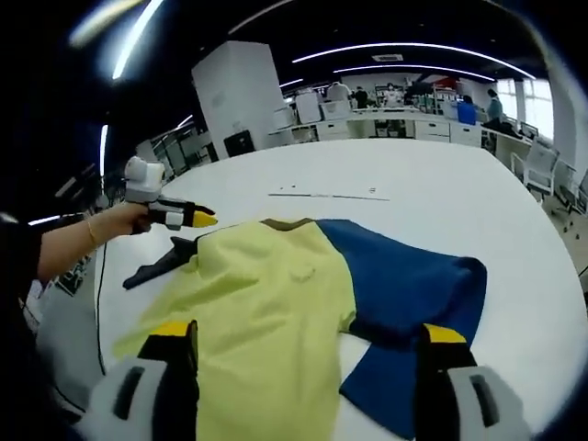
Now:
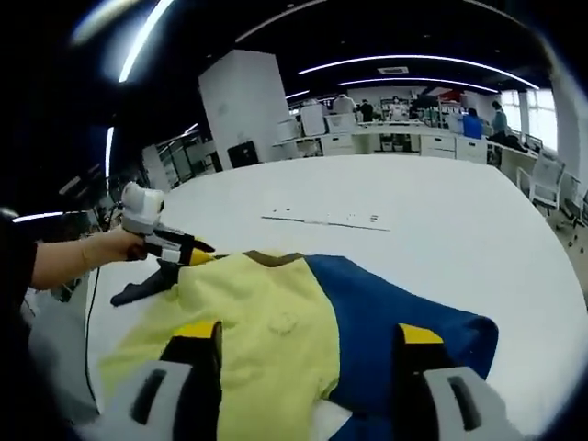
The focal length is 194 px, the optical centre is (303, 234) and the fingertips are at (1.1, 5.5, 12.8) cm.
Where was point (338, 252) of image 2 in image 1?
[343, 217]
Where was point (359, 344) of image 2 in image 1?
[370, 285]
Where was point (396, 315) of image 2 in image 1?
[398, 262]
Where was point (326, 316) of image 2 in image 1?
[339, 265]
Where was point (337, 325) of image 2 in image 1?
[349, 271]
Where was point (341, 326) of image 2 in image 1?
[353, 272]
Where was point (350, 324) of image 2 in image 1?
[360, 270]
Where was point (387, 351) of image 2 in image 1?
[394, 289]
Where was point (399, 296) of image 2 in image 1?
[399, 248]
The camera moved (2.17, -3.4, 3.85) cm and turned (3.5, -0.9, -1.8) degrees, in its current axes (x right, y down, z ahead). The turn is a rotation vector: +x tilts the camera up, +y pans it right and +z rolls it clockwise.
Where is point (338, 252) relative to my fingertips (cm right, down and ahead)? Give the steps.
Match in image 1: (343, 217)
Lens distortion: small
Corrected for the turn = (343, 217) rotated by (-3.5, 0.9, 1.8) degrees = (346, 230)
Parallax in y = 230 − 252 = -22 px
Pixels from centre = 230 − 234 = -4 px
Depth = (focal length × move down − pixels from centre × move ahead) / parallax = (194 × (-3.4) − (-4) × 3.85) / (-22) = (-659.6 − (-15.4)) / (-22) = -644.2 / (-22) = 29.3 cm
Right of the camera = (x − centre x) × depth / focal length = (338 − 303) × 29.3 / 194 = 5.3 cm
Down from the camera = (y − centre y) × depth / focal length = (252 − 234) × 29.3 / 194 = 2.7 cm
Offset = (right, down, depth) − fingertips = (5.3, 2.7, 29.3) − (1.1, 5.5, 12.8) = (4.2, -2.8, 16.5) cm
Between the fingers? no
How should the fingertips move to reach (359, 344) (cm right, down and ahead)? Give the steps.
Match in image 1: (370, 285)
Lens distortion: too large to triangulate
Estimated depth ≈ 15.6 cm
Right of the camera ≈ 5.3 cm
Down from the camera ≈ 10.4 cm
Offset = (right, down, depth) − fingertips = (5.3, 10.4, 15.6) − (1.1, 5.5, 12.8) = (4.2, 4.9, 2.8) cm
Between the fingers? no
